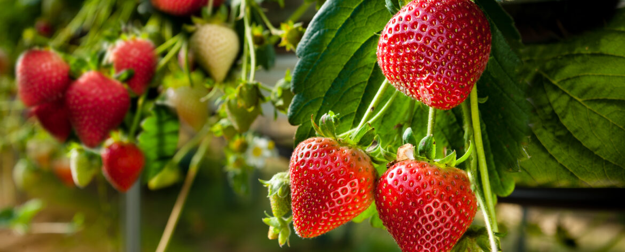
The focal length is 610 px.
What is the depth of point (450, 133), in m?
0.248
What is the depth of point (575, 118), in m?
0.263
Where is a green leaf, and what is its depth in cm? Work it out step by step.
Position in the image: (158, 139)
Edges: (149, 180), (164, 106)
Apparent span = √((164 − 149)² + (180 − 106)²) = 76 px
True span ≈ 4.8 cm
Depth = focal length × true span ÷ apparent span = 610 × 4.8 ÷ 76 = 38.5 cm
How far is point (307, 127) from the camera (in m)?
0.251
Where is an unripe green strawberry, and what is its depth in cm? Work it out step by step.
Position in the image: (215, 48)
Edges: (208, 23), (223, 80)
Apparent span = √((223 − 208)² + (80 − 23)²) = 59 px
True span ≈ 3.2 cm
Depth = focal length × true span ÷ apparent span = 610 × 3.2 ÷ 59 = 33.1 cm
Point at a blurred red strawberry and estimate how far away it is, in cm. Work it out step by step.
Position in the image: (95, 106)
Edges: (89, 146), (101, 73)
Apparent span = √((101 − 89)² + (146 − 73)²) = 74 px
True span ≈ 4.2 cm
Depth = focal length × true span ÷ apparent span = 610 × 4.2 ÷ 74 = 34.6 cm
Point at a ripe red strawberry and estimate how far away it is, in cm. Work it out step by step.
Position in the image: (329, 185)
Edges: (310, 237), (342, 145)
Apparent span = √((342 − 310)² + (237 − 145)²) = 97 px
True span ≈ 3.6 cm
Depth = focal length × true span ÷ apparent span = 610 × 3.6 ÷ 97 = 22.6 cm
